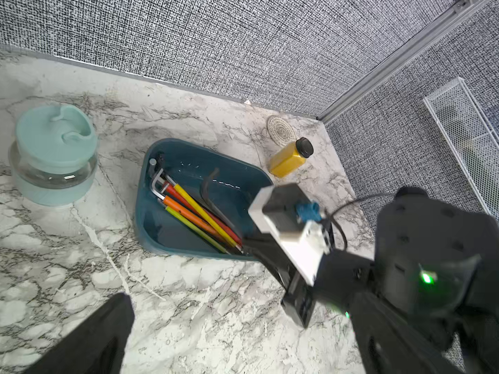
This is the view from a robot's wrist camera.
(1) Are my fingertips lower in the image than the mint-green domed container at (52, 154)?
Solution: yes
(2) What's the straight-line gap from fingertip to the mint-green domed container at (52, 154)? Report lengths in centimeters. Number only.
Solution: 22.6
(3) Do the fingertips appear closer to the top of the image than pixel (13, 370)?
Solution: yes
